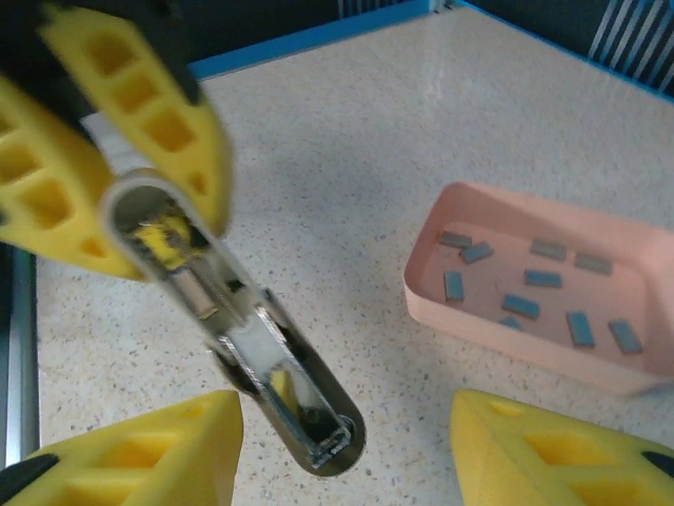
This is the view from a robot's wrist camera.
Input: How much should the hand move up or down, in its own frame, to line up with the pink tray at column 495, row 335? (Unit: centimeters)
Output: down: 9.7
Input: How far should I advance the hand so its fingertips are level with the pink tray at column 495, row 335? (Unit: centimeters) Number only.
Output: 15.6
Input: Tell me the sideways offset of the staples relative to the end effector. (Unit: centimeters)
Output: right: 14.2
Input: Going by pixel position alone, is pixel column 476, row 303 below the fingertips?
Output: no
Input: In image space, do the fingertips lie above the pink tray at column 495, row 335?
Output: no
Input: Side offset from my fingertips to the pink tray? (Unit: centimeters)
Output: right: 10.3
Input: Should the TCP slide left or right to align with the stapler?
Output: left
